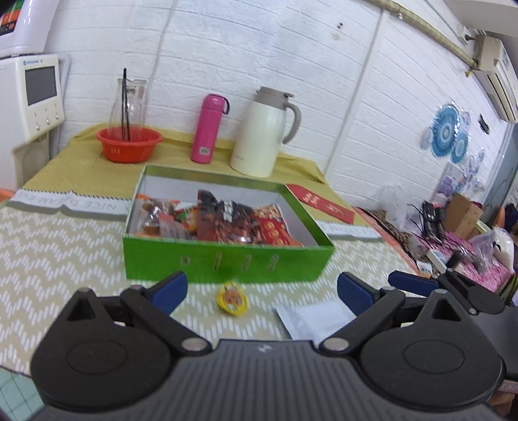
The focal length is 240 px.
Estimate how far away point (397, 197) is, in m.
1.021
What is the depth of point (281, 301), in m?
0.309
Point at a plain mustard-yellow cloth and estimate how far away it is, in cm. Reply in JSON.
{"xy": [87, 168], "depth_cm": 43.2}
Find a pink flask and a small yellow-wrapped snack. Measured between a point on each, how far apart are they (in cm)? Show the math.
Pink flask: pixel (208, 130), depth ~ 62.4 cm
Small yellow-wrapped snack: pixel (232, 297), depth ~ 27.0 cm
Offset in the image plane ~ 35.4 cm
Depth offset = 62.4 - 27.0 = 35.4 cm
Distance = sqrt(offset in the image plane**2 + depth offset**2) = sqrt(35.4**2 + 35.4**2) = 50.1 cm
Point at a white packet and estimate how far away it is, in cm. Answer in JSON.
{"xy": [311, 319], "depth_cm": 26.3}
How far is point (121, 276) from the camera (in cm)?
25.3
